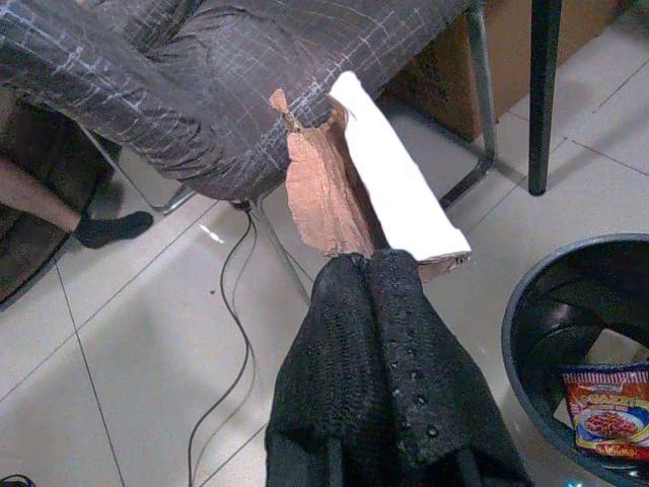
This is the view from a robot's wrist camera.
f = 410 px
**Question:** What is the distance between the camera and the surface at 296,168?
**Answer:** about 14 centimetres

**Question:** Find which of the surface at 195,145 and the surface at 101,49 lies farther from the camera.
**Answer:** the surface at 195,145

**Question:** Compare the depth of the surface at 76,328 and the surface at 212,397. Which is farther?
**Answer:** the surface at 76,328

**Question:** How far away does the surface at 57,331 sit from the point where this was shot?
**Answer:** about 104 centimetres

